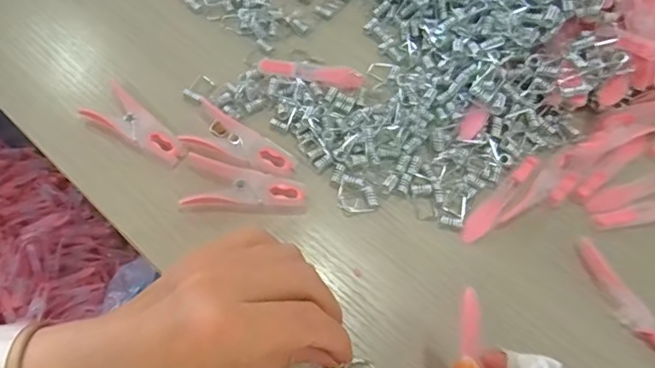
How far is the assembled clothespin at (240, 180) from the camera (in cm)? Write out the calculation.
Edges: (191, 166), (302, 185)
Real span ≈ 7.2 cm
Span in the image = √((302 − 191)² + (185 − 166)²) = 113 px
Focal length ≈ 500 px
Depth = focal length × real span ÷ span in the image = 500 × 7.2 ÷ 113 = 31.9 cm
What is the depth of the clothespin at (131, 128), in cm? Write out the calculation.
Edges: (110, 85), (186, 153)
Real span ≈ 6.9 cm
Span in the image = √((186 − 110)² + (153 − 85)²) = 102 px
Depth = focal length × real span ÷ span in the image = 500 × 6.9 ÷ 102 = 33.8 cm
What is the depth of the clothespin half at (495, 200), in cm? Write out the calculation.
Edges: (540, 161), (462, 240)
Real span ≈ 7.1 cm
Span in the image = √((540 − 462)² + (240 − 161)²) = 111 px
Depth = focal length × real span ÷ span in the image = 500 × 7.1 ÷ 111 = 32.0 cm
